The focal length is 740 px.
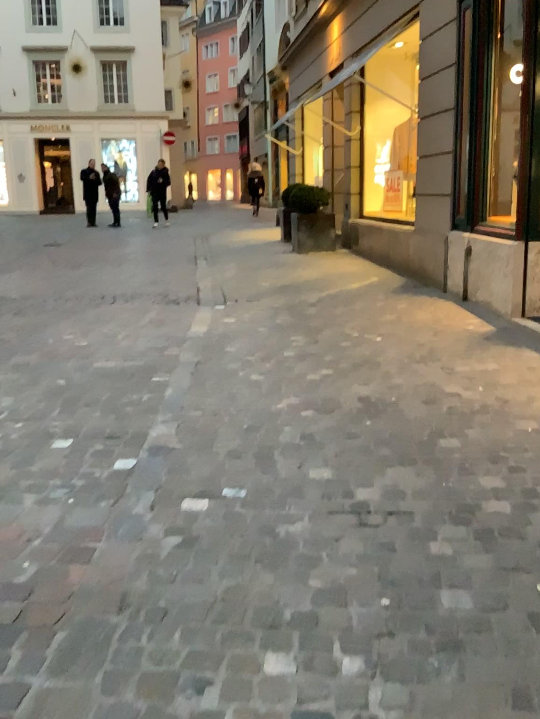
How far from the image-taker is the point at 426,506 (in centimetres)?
276

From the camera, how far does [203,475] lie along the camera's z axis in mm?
3062

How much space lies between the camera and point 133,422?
3.67m

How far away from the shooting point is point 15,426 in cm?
366

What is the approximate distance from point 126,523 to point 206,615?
2.10 ft

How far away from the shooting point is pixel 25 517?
8.92 feet

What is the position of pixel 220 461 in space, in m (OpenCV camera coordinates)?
(-0.21, 0.44, 3.21)

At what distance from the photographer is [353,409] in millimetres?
3865

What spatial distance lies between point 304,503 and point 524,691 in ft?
3.76

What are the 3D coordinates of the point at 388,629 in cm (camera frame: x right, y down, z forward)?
(32, 73, 205)

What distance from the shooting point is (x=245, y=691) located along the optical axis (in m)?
1.81

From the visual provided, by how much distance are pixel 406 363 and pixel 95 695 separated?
3.22 metres

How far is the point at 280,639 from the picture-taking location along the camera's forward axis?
2012 mm

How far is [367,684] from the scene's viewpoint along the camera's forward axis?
184 centimetres

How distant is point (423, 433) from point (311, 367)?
4.07ft

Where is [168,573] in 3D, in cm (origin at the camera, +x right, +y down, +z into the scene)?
(-31, 66, 234)
